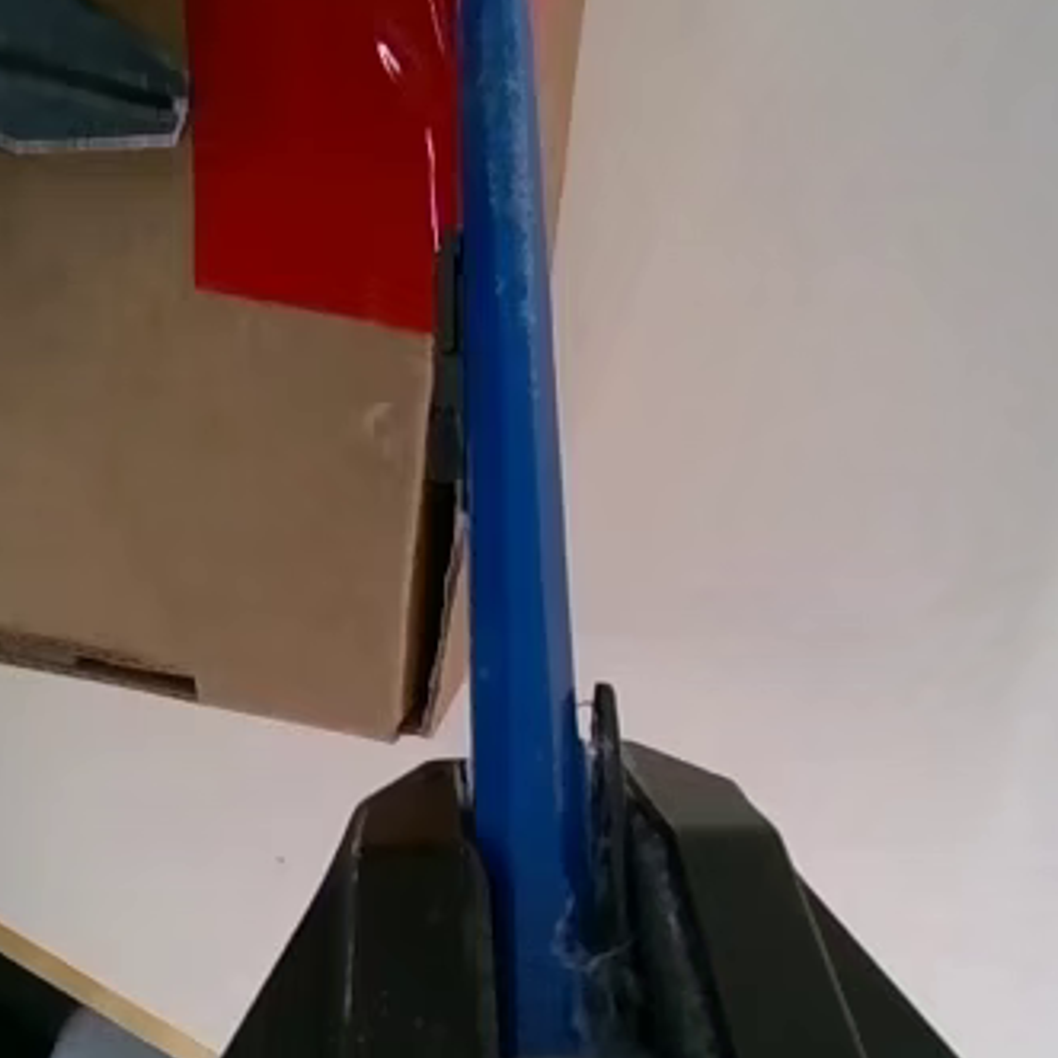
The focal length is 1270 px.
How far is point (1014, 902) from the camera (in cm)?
21.9
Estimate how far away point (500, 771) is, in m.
0.080
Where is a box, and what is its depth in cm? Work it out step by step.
Location: (75, 461)
Edge pixels: (105, 156), (113, 683)
Size in the image = sqrt((113 - 105)^2 + (683 - 156)^2) = 527 px
True size ≈ 5.6 cm
Distance from the camera = focal length * true size / size in the image = 1270 * 5.6 / 527 = 13.5 cm
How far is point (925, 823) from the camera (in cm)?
21.8
